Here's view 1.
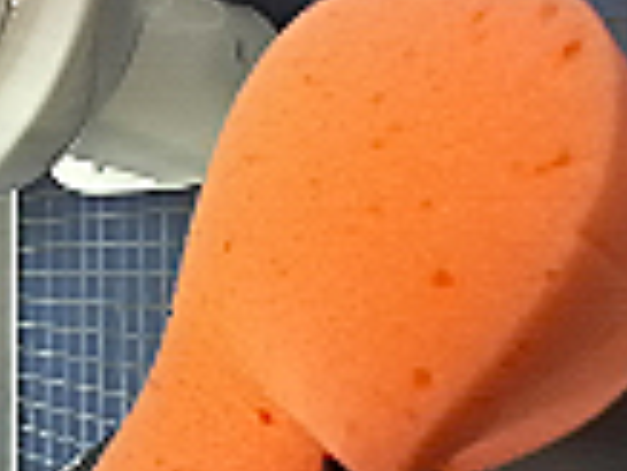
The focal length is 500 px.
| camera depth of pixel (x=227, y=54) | 62 cm |
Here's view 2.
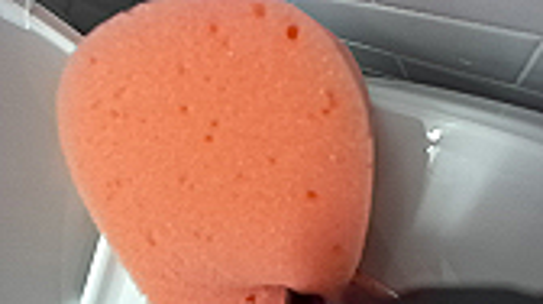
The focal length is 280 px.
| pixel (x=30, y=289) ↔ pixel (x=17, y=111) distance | 14 cm |
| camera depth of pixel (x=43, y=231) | 21 cm |
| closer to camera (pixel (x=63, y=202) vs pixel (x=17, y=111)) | pixel (x=17, y=111) |
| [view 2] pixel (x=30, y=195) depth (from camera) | 20 cm |
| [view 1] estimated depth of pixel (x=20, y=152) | 39 cm |
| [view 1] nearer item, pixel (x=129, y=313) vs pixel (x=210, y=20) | pixel (x=210, y=20) |
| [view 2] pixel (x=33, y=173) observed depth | 19 cm |
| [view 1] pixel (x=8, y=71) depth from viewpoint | 34 cm |
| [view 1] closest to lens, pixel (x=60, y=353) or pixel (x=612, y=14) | pixel (x=612, y=14) |
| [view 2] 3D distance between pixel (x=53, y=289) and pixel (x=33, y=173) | 10 cm |
